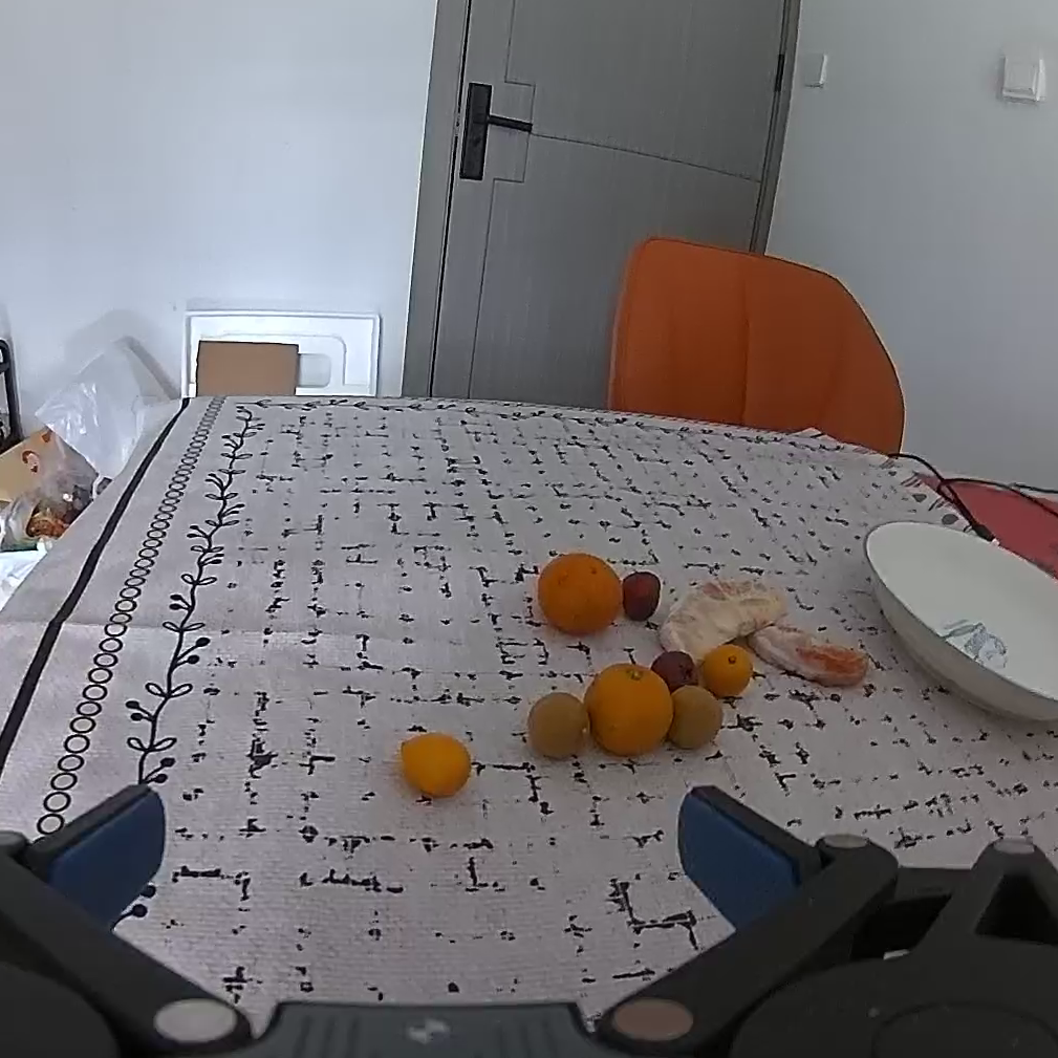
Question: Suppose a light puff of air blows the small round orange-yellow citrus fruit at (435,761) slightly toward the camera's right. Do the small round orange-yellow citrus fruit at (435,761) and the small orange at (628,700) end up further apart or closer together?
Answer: Closer together

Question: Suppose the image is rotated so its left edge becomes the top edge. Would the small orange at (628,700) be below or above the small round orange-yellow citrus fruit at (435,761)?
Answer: Below

